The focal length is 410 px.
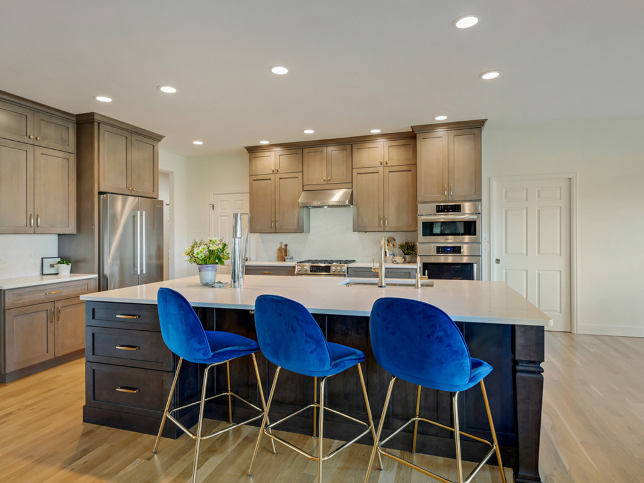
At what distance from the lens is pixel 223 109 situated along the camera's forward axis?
4.20m

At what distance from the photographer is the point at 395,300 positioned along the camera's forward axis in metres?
1.74

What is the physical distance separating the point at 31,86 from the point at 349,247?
406 cm

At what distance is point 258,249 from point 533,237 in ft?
12.6

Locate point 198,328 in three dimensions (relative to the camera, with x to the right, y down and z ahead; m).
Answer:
(-0.62, 0.44, 2.02)

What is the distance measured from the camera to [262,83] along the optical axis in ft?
11.5

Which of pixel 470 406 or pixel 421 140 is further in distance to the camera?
pixel 421 140

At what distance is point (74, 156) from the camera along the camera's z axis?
14.1 feet

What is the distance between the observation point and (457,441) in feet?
5.59

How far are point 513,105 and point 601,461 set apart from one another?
10.7 feet

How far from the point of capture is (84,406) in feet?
8.69

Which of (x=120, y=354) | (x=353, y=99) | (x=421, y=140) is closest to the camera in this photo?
(x=120, y=354)

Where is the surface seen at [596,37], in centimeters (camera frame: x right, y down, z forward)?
(185, -137, 281)

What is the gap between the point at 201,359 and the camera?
2.04 metres

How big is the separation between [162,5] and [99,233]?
279 centimetres

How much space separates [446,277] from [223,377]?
3.19m

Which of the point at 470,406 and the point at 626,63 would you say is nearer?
the point at 470,406

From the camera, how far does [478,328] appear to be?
2.22 meters

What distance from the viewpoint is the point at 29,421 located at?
2646mm

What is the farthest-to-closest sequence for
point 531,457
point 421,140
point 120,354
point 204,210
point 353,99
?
point 204,210
point 421,140
point 353,99
point 120,354
point 531,457

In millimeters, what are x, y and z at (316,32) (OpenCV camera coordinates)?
(-38, -1367, 2655)

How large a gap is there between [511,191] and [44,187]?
534cm
